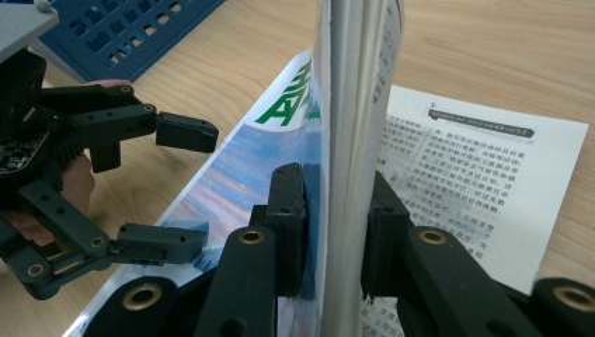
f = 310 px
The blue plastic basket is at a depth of 30 centimetres.
